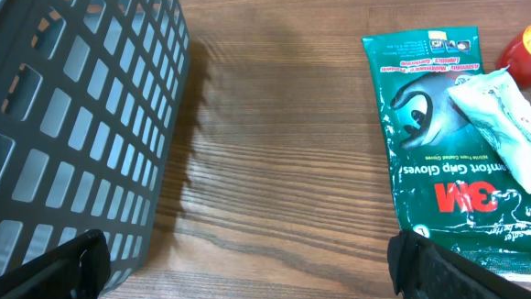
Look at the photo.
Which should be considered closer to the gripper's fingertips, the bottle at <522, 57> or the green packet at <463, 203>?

green packet

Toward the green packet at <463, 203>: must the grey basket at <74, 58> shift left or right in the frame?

right

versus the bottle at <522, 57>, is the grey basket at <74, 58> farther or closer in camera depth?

closer

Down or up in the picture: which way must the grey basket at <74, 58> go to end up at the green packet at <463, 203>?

down

